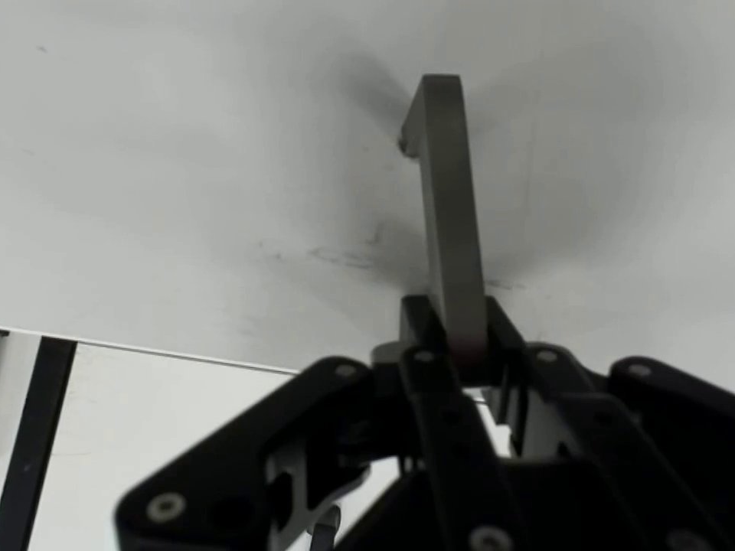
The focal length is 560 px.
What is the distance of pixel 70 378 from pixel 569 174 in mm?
299

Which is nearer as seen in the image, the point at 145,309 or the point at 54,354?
the point at 145,309

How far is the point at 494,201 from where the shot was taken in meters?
0.21

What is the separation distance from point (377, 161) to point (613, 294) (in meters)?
0.10

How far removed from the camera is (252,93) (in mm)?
204

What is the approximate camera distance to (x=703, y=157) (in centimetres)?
22.4

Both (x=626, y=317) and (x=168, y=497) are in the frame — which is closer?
(x=168, y=497)

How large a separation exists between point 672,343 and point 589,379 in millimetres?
110

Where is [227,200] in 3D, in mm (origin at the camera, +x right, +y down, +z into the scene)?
(-49, -26, 196)

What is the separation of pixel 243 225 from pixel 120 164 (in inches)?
1.88

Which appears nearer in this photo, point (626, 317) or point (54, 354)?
point (626, 317)

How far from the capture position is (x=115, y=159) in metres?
0.19

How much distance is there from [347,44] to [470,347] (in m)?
0.13

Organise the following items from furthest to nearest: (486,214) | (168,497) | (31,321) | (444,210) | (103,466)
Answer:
1. (103,466)
2. (486,214)
3. (31,321)
4. (444,210)
5. (168,497)

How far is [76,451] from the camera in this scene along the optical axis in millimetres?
328

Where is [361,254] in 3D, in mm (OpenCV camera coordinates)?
(-2, -7, 198)

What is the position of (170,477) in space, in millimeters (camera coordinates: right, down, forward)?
(-31, 32, 88)

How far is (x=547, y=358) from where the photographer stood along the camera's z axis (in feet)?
0.42

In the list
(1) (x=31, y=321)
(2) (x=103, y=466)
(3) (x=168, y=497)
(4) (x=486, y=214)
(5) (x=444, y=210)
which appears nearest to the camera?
(3) (x=168, y=497)

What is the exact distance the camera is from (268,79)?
0.21 metres

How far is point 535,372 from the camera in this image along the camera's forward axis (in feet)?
0.41

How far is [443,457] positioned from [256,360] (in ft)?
0.36

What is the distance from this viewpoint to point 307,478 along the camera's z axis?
115mm
